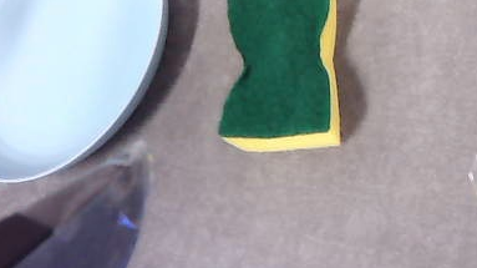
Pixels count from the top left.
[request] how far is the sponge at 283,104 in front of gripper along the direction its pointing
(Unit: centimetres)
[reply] 17.0 centimetres
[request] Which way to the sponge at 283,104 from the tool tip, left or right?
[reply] Left
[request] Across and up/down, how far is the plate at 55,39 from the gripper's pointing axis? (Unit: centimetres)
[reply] 19.8 centimetres left / 7.3 centimetres down
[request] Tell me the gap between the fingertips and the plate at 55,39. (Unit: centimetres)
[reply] 36.6 centimetres
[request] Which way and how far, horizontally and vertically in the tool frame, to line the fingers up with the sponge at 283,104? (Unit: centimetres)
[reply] 1.9 centimetres left / 6.4 centimetres down
